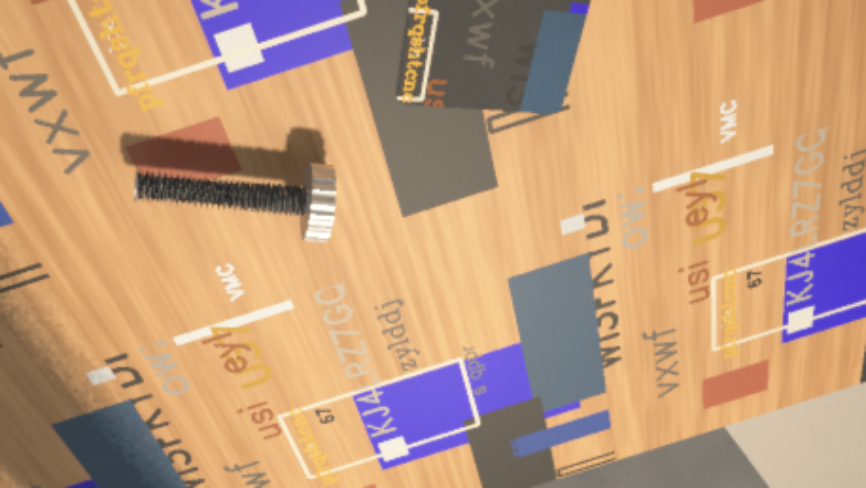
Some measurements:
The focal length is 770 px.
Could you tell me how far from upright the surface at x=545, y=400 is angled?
90 degrees
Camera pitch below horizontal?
56 degrees
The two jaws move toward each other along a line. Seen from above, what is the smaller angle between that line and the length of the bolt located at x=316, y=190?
10 degrees
